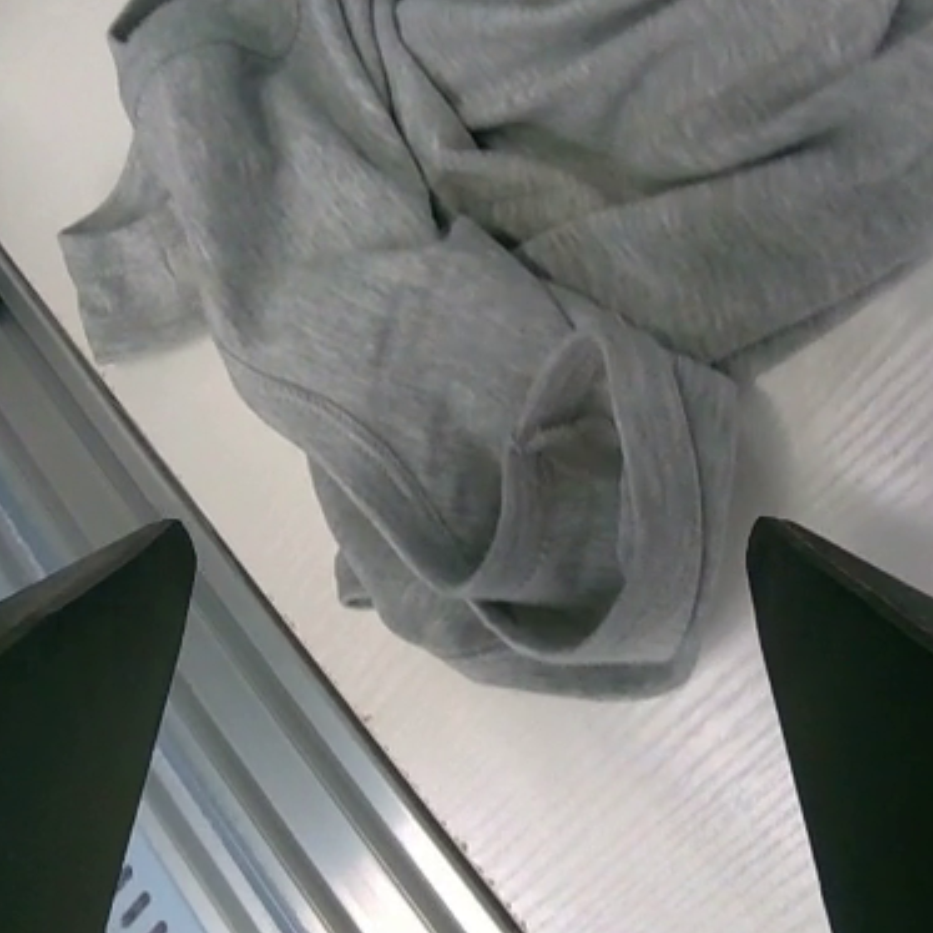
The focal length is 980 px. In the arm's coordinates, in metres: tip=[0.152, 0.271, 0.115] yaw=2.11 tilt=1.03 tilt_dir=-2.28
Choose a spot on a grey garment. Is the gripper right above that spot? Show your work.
Grey garment: at (535, 123)
Spot straight below the gripper: (624, 534)
Gap right in the picture ≈ -0.022 m
Gap up in the picture ≈ 0.097 m
Picture right, in the arm's axes = (cos(yaw), sin(yaw)) = (cos(2.11), sin(2.11)) = (-0.513, 0.858)
Picture up, in the arm's axes = (-sin(yaw), cos(yaw)) = (-0.858, -0.513)
Move = gap right * picture right + gap up * picture up = -0.022 * (-0.513, 0.858) + 0.097 * (-0.858, -0.513) = (-0.072, -0.069) m
New position = tip + move = (0.152, 0.271) + (-0.072, -0.069) = (0.080, 0.202) m
Distance to move = sqrt((-0.072)^2 + (-0.069)^2) = 0.100 m
Lined up (within 0.02 m)? 0.100 >= 0.02, so no
